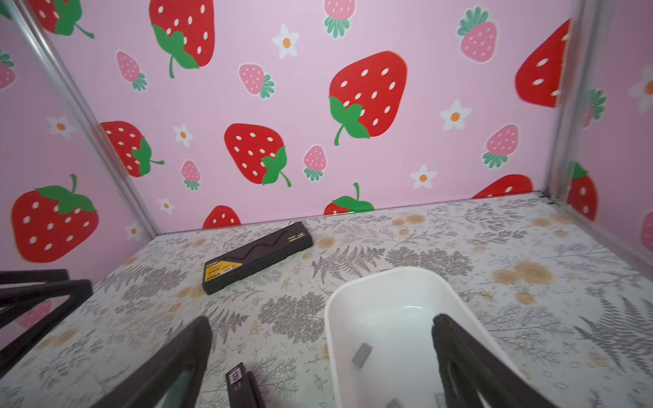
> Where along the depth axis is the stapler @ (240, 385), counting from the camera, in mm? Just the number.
268
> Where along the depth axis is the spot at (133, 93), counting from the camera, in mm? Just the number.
646
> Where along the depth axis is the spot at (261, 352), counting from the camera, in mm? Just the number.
342
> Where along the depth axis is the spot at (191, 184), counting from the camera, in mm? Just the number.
743
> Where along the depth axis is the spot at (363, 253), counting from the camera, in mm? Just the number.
479
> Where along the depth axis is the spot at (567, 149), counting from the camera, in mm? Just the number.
480
